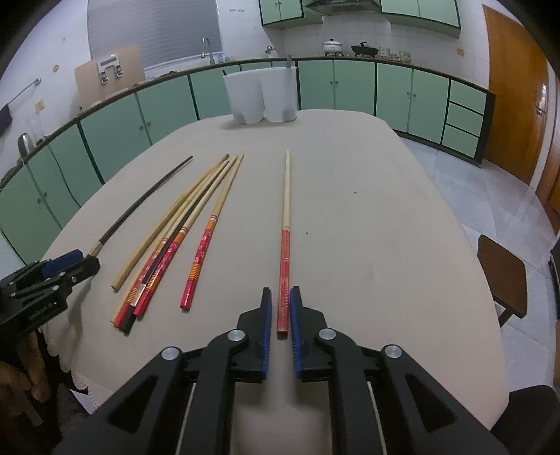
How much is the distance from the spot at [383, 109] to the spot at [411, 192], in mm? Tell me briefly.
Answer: About 2157mm apart.
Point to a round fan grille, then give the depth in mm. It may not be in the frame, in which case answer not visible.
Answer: not visible
